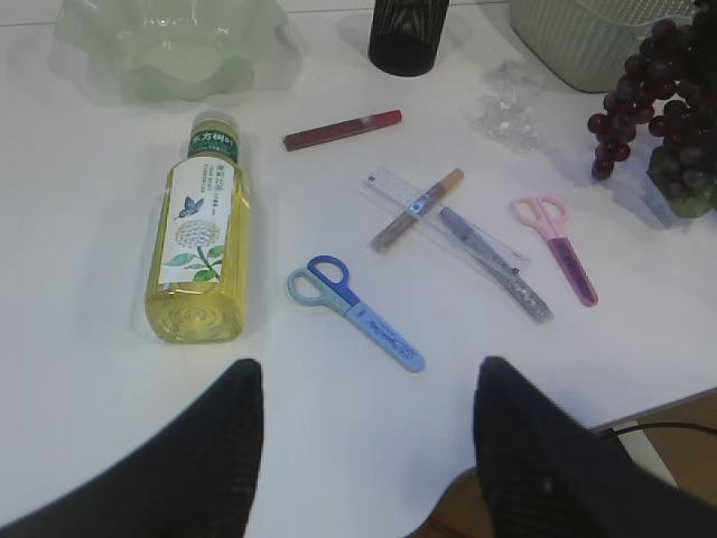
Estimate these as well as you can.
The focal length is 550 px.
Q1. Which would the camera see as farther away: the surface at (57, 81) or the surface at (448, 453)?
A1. the surface at (57, 81)

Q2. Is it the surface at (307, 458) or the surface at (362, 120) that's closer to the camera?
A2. the surface at (307, 458)

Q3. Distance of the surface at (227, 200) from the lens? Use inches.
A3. 15.7 inches

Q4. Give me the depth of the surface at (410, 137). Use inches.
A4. 22.3 inches

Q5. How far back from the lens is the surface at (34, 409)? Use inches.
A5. 13.6 inches

